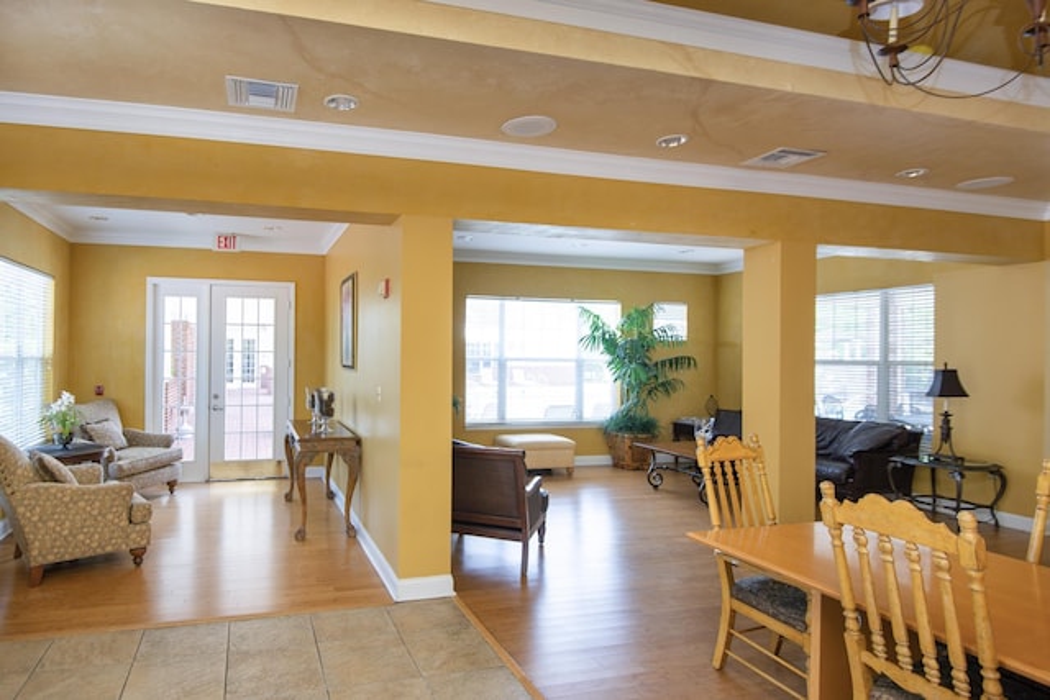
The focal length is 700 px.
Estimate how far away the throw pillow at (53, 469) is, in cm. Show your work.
Opposite edges: (34, 452), (78, 485)
True size: about 34.0 cm
Size in the image = sqrt((78 - 34)^2 + (485 - 452)^2) = 55 px
Distance = focal length * true size / size in the image = 700 * 34.0 / 55 = 432.7 cm
